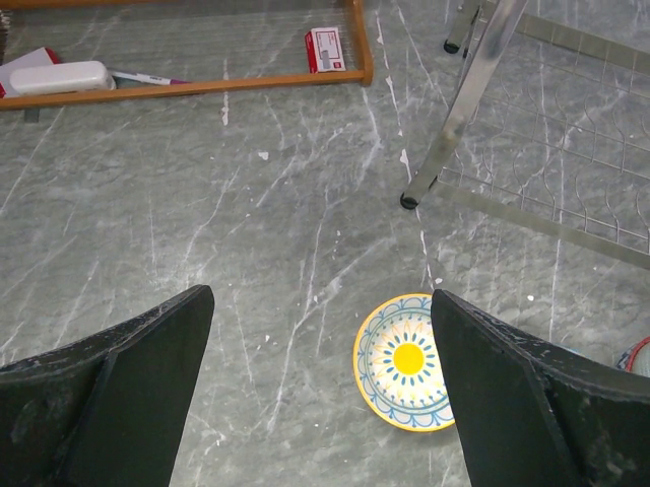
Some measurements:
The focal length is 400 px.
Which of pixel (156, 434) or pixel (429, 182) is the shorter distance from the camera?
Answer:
pixel (156, 434)
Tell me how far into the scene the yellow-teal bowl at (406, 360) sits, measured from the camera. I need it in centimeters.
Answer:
41 centimeters
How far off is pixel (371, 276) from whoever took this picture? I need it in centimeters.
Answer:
46 centimeters
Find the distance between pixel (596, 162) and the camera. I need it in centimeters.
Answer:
54 centimeters
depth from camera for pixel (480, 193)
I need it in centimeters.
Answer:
51 centimeters
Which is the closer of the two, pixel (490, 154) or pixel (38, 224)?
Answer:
pixel (38, 224)
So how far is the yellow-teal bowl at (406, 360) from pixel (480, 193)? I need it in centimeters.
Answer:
24 centimeters
